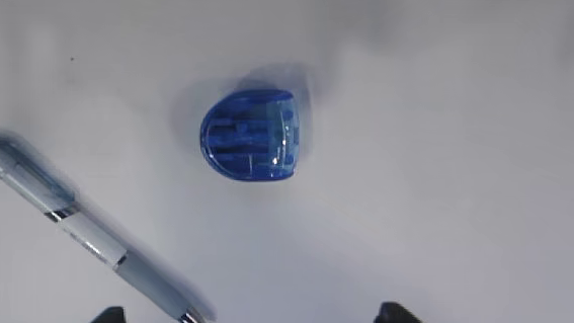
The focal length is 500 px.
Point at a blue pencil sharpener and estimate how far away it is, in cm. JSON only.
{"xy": [251, 130], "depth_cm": 20.1}
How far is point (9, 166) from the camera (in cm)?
22.7
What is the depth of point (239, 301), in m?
0.245
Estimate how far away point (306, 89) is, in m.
0.208
